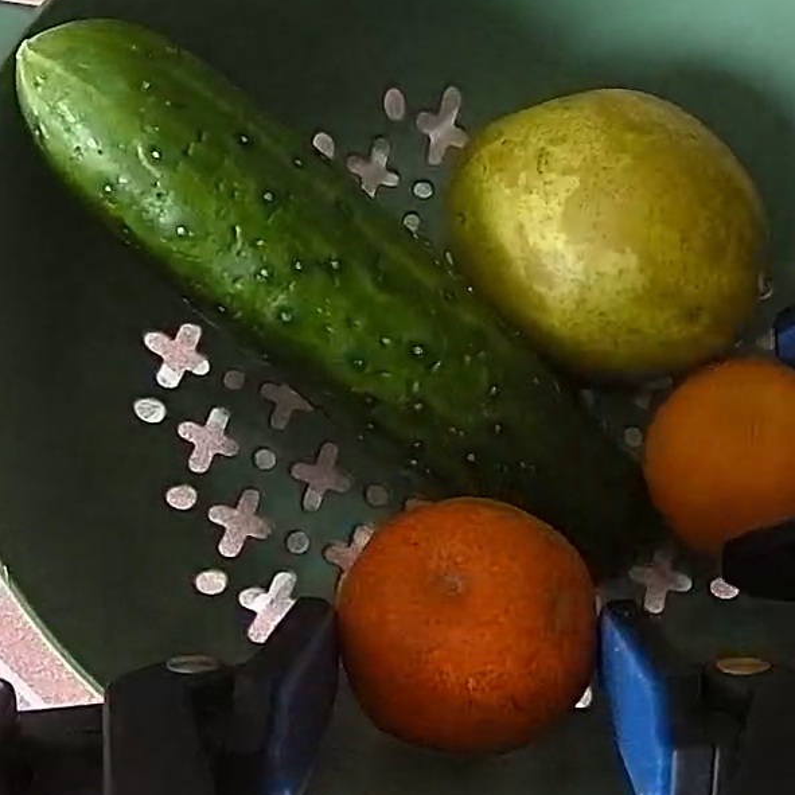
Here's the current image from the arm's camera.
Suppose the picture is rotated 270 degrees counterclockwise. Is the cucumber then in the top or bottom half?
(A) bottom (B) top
(B) top
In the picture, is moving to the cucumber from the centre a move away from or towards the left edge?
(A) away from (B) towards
(B) towards
